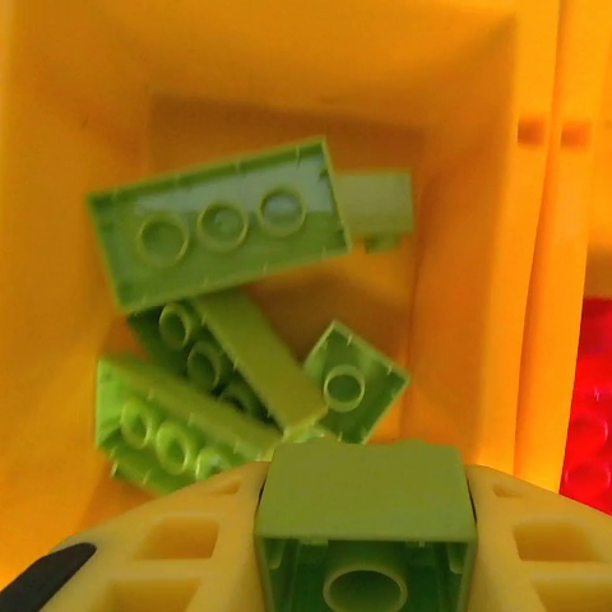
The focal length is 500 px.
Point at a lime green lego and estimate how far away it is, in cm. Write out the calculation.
Pixel: (365, 510)
Endpoints: (255, 525), (474, 525)
Size in pixels = 474 - 255 = 219 px
True size ≈ 3.0 cm
Distance from the camera = focal length · true size / size in pixels = 500 · 3.0 / 219 = 6.8 cm
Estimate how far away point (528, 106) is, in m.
0.11
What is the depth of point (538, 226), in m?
0.11
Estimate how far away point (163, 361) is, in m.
0.15
